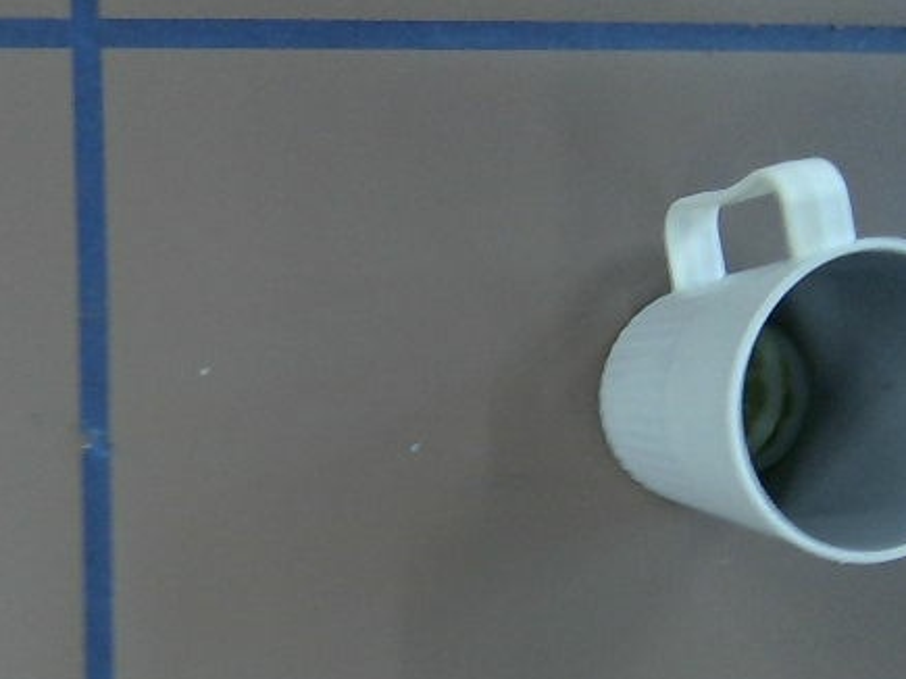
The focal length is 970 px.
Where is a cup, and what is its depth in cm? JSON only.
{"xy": [804, 396], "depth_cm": 30.7}
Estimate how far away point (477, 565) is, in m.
0.325
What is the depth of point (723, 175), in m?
0.324
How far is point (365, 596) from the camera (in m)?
0.322
